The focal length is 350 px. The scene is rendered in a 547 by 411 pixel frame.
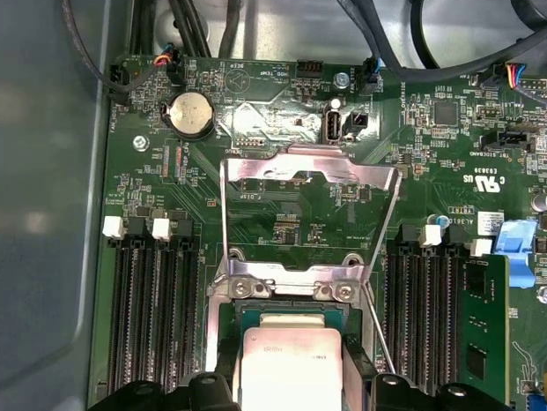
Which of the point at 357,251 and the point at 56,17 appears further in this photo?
the point at 357,251

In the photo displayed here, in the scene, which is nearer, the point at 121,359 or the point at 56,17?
the point at 56,17

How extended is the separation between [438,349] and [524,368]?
0.044 meters

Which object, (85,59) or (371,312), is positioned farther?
(371,312)

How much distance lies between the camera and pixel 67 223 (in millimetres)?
138

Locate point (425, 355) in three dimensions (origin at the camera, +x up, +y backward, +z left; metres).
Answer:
(-0.068, -0.157, -0.069)

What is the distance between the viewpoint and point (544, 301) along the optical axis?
0.164m

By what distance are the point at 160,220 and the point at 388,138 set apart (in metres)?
0.112

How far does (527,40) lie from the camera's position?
16.1cm

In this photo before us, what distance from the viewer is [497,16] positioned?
19.1cm

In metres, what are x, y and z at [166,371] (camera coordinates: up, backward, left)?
(-0.074, -0.154, 0.048)

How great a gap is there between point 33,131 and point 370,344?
0.158 metres

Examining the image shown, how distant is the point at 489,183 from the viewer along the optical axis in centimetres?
16.9

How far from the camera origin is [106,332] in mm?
155

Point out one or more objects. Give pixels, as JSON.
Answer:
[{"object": "cpu cover", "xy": [312, 163]}]

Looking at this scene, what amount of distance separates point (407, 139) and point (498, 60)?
0.055 metres

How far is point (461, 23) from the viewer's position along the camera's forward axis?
19.0cm

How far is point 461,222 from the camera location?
167 millimetres
